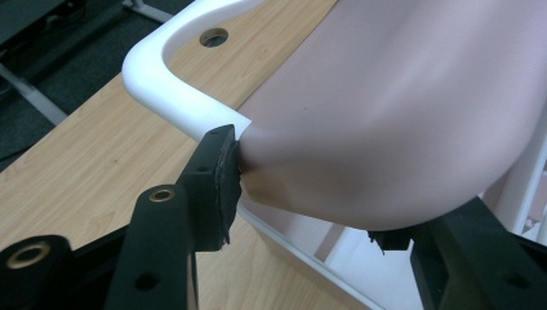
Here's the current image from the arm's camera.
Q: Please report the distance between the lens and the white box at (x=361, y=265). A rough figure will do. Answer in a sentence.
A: The white box at (x=361, y=265) appears at a camera distance of 17 cm.
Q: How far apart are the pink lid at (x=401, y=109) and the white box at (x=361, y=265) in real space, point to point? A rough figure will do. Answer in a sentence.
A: The white box at (x=361, y=265) lies at a distance from the pink lid at (x=401, y=109) of about 14 cm.
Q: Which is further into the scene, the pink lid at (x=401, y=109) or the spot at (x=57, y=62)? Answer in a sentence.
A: Between the pink lid at (x=401, y=109) and the spot at (x=57, y=62), the one lying at greater depth is the spot at (x=57, y=62).
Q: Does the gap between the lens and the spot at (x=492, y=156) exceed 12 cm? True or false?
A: false
